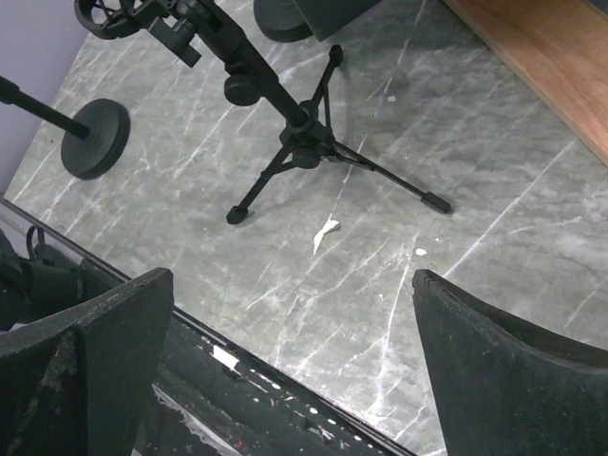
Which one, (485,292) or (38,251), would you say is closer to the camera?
(485,292)

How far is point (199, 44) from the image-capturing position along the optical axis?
1.636 ft

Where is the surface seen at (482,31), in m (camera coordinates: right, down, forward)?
(0.146, -0.160, 0.333)

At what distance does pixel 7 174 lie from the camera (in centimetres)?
63.4

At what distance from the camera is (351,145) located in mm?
371

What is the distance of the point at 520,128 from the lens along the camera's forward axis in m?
0.311

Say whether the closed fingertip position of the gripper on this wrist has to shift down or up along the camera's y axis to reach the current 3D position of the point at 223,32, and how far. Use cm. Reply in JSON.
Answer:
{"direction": "up", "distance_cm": 12.2}

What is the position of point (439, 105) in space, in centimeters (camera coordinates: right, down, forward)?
(11.4, -10.3, 34.5)

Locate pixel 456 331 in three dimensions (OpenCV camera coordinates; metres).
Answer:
(0.039, 0.026, 0.105)

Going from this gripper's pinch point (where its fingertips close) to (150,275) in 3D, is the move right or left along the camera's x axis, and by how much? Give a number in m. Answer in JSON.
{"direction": "left", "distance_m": 0.045}

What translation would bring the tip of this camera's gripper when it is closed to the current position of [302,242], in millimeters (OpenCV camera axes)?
(3, -5, 215)

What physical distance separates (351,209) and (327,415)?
0.165m

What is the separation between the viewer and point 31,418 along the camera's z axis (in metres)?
0.075

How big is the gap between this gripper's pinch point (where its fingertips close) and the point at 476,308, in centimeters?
6.7

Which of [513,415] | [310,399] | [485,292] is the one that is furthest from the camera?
[310,399]

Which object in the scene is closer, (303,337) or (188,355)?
(303,337)

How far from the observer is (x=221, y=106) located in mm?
455

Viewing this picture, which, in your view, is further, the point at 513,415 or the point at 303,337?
the point at 303,337

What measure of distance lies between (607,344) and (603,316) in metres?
0.017

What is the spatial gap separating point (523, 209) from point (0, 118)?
69.7 cm

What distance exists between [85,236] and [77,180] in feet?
0.281

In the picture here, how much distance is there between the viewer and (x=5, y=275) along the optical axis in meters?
0.365

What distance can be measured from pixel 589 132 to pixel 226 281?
12.29 inches

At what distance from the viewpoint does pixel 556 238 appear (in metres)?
0.280

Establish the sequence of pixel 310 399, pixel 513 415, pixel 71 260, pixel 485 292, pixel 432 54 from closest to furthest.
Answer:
pixel 513 415 → pixel 485 292 → pixel 310 399 → pixel 432 54 → pixel 71 260

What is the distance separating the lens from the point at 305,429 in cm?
31.7

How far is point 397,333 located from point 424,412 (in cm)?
5.6
